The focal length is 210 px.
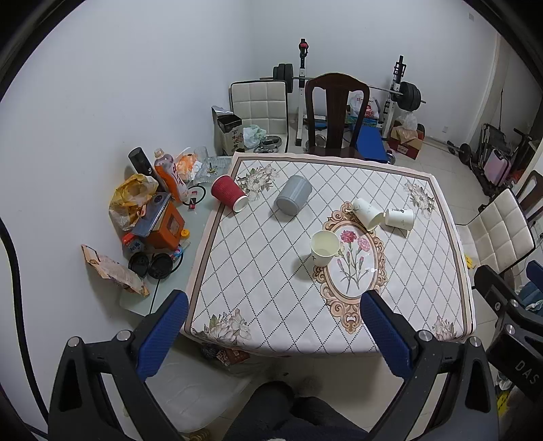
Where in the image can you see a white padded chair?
(499, 231)

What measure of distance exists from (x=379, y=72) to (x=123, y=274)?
271.0 centimetres

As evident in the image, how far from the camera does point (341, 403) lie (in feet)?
2.600

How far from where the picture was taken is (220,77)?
1.054m

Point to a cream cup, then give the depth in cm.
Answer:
(325, 248), 50.8 cm

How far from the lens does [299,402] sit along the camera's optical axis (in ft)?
2.191

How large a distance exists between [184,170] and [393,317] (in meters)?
0.833

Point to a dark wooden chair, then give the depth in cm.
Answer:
(336, 112), 115.2 cm

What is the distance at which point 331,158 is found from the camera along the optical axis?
792 millimetres

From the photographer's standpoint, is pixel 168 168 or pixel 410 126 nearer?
pixel 168 168

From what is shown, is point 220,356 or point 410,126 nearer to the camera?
point 220,356

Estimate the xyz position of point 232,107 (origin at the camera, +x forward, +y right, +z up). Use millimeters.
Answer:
(1321, -292, 898)

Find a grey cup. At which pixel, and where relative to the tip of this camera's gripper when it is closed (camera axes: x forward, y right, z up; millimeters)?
[294, 199], offset (462, 61, 122)

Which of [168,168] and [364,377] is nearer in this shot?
[168,168]

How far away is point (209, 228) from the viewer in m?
0.645

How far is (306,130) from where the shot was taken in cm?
222.0

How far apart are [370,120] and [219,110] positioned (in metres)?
1.556

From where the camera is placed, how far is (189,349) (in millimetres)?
627

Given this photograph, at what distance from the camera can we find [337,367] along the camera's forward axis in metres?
0.923

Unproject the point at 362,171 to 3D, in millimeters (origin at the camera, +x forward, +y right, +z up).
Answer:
(746, 353, 230)

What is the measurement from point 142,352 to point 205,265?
537 millimetres

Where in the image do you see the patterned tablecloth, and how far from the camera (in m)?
(258, 292), 0.525 m

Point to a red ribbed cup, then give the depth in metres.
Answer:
(229, 192), 0.631 metres
